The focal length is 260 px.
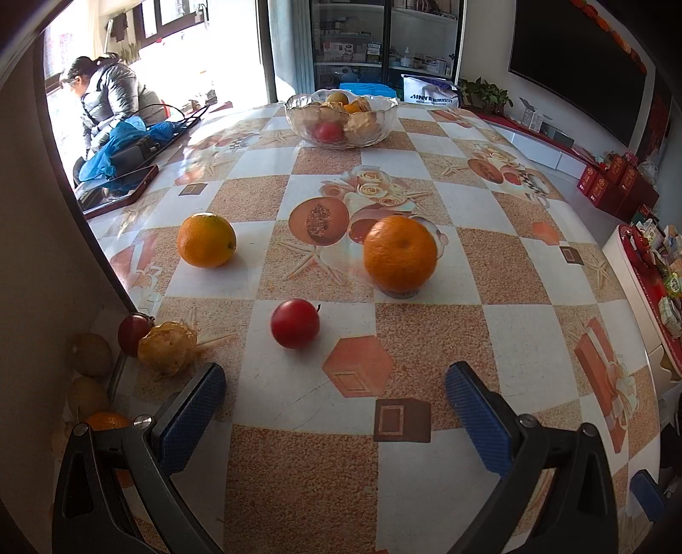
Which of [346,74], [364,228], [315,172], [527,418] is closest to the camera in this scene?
[527,418]

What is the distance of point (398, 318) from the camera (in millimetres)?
129

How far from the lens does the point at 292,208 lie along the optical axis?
18.2 centimetres

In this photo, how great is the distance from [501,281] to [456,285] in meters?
0.036

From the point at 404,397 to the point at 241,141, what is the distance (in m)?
0.320

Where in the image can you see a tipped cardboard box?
(47, 272)

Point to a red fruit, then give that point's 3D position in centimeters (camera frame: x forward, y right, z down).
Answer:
[296, 324], at (10.6, -1.6, 1.4)

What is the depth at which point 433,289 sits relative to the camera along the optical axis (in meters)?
0.140

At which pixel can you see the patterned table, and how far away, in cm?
[502, 324], 12.5 cm

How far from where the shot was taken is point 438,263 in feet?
0.495

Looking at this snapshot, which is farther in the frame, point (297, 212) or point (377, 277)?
point (297, 212)

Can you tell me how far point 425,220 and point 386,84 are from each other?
1.626 m

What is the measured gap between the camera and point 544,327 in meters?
0.122

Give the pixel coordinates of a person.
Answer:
(106, 99)

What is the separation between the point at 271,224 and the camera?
17.2 cm

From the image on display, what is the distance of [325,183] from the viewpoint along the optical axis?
202 millimetres

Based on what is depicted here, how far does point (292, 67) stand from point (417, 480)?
59.30 inches

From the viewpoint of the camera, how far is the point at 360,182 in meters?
0.203

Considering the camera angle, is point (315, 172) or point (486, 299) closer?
point (486, 299)

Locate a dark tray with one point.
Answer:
(117, 192)

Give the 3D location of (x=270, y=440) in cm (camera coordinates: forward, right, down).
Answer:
(9.5, -2.7, 6.3)

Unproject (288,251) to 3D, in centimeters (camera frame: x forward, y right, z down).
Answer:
(15.7, -2.8, -2.4)

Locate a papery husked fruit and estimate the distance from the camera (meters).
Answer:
(167, 346), 0.094 meters
